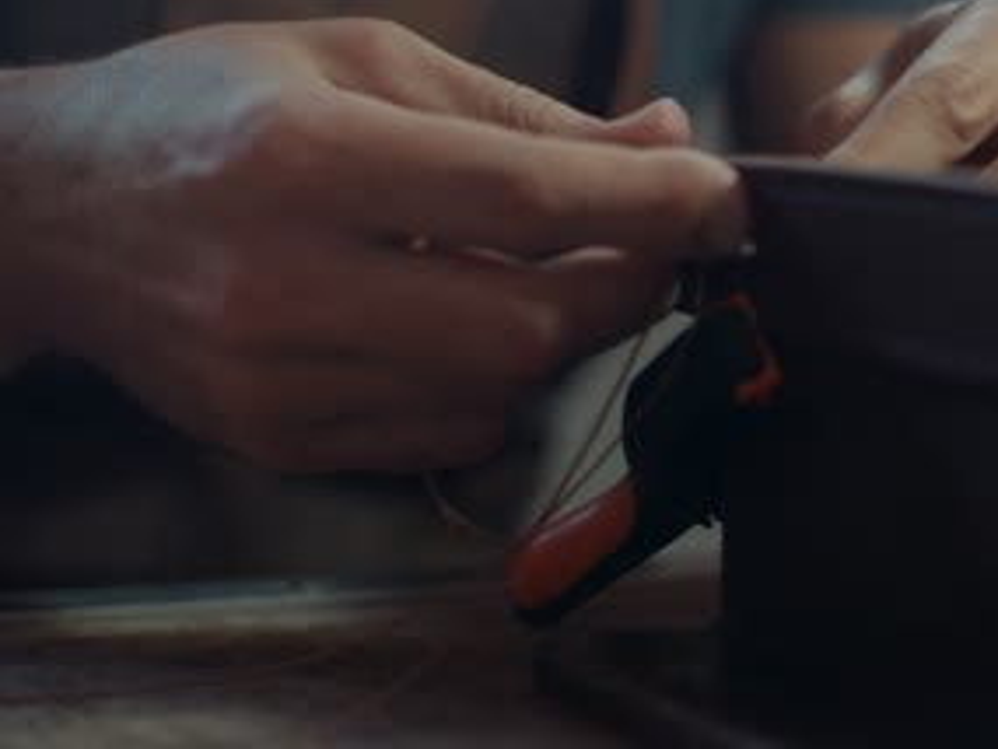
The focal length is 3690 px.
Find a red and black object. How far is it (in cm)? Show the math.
Pixel: (656, 460)
Opposite edges: (537, 624), (754, 309)
Size in the image = sqrt((754 - 537)**2 + (624 - 309)**2) = 383 px
True size ~ 8.3 cm
Depth = focal length * true size / size in the image = 3690 * 8.3 / 383 = 80.0 cm
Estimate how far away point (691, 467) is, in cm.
80.3
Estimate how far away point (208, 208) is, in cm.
82.6
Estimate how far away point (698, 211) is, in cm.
79.0
